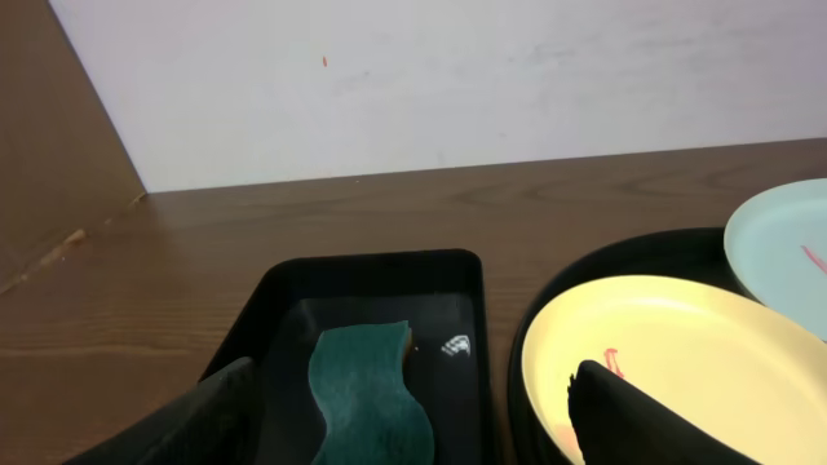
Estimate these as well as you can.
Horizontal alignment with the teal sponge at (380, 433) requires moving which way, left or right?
Left
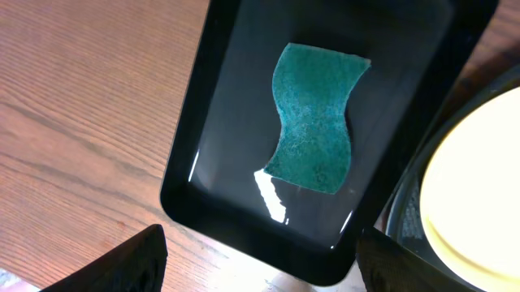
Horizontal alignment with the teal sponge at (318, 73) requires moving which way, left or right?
Right
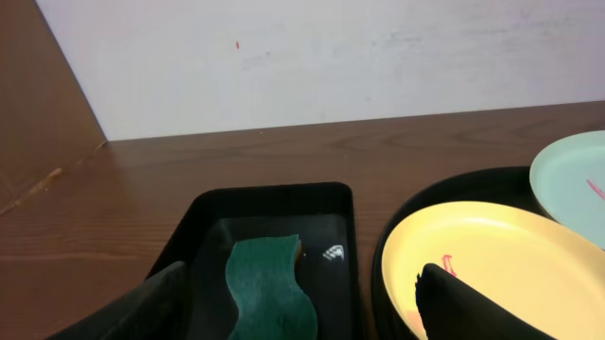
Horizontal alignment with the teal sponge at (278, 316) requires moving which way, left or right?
Left
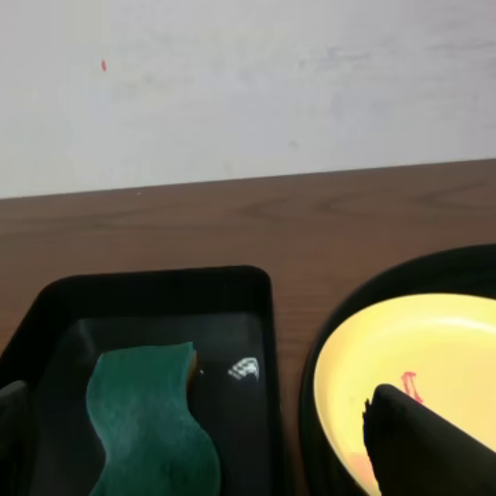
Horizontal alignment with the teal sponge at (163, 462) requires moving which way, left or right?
Left
